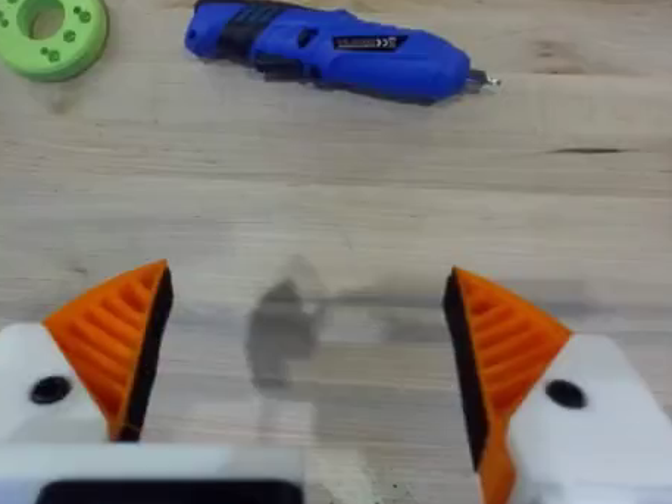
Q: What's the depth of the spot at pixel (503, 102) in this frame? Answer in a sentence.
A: From the lens, the spot at pixel (503, 102) is about 41.2 centimeters away.
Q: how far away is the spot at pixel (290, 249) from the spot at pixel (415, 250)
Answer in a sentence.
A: The segment joining the spot at pixel (415, 250) and the spot at pixel (290, 249) has a length of 9.2 centimeters.
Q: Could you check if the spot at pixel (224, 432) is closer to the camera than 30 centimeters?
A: No.
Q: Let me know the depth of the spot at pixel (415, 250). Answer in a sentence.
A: The range from the camera to the spot at pixel (415, 250) is 40.1 centimeters.
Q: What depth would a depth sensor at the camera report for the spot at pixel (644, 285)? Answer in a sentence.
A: From the viewpoint of this photo, the spot at pixel (644, 285) is 40.1 centimeters away.
